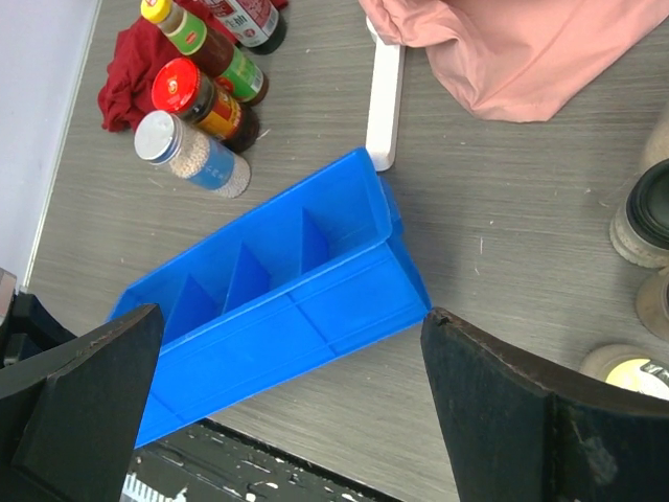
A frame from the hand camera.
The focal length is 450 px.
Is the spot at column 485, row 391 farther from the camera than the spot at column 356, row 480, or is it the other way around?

spot at column 356, row 480

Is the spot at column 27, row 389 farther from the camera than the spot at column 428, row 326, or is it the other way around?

spot at column 428, row 326

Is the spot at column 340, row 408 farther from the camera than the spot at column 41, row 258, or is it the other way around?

spot at column 41, row 258

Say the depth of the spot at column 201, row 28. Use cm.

48.7

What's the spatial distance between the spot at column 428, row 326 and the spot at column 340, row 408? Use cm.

38.3

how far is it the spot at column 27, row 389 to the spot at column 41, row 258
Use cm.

81.5

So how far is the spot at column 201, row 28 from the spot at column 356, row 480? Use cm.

51.4

